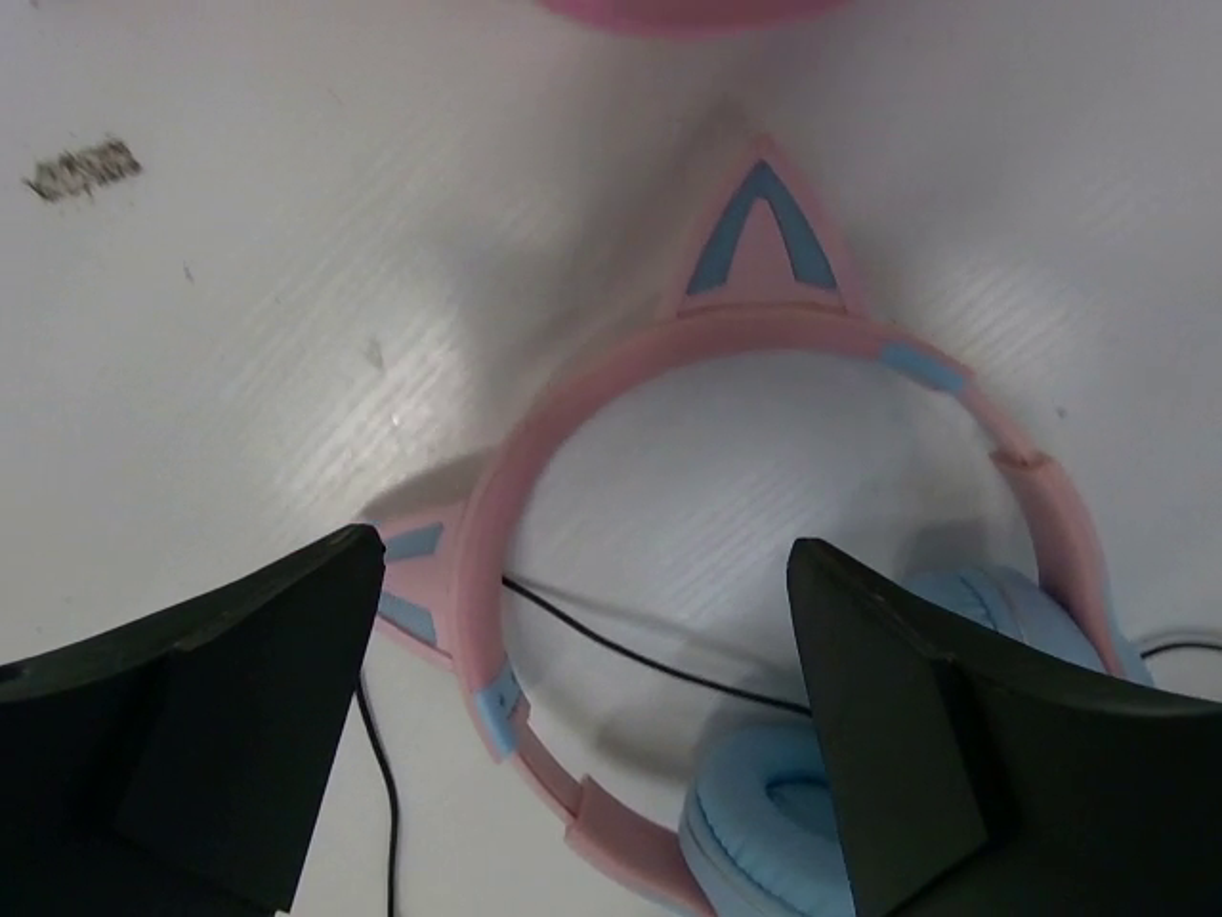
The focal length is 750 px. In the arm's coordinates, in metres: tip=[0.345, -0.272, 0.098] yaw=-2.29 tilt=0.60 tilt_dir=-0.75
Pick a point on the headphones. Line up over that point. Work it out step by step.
Headphones: pixel (766, 285)
Spot straight below the gripper: (587, 444)
Offset right in the picture ≈ 0.046 m
Offset up in the picture ≈ 0.048 m
Picture right, in the arm's axes = (cos(yaw), sin(yaw)) = (cos(-2.29), sin(-2.29)) = (-0.659, -0.752)
Picture up, in the arm's axes = (-sin(yaw), cos(yaw)) = (0.752, -0.659)
Move = offset right * picture right + offset up * picture up = 0.046 * (-0.659, -0.752) + 0.048 * (0.752, -0.659) = (0.006, -0.066) m
Goal = tip + move = (0.345, -0.272) + (0.006, -0.066) = (0.351, -0.338) m
Length of the move = sqrt(0.006^2 + (-0.066)^2) = 0.066 m
Lined up before moving (within 0.02 m)? 0.066 >= 0.02, so no
